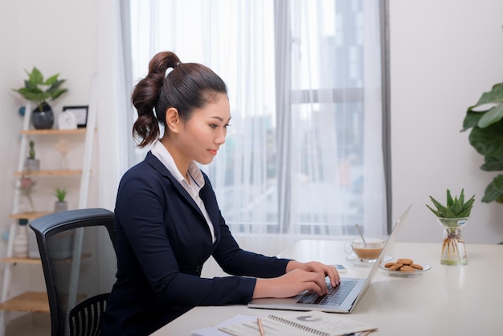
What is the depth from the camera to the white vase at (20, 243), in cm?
340.8
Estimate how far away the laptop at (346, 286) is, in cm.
128.6
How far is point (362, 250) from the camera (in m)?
1.759
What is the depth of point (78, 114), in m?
3.529
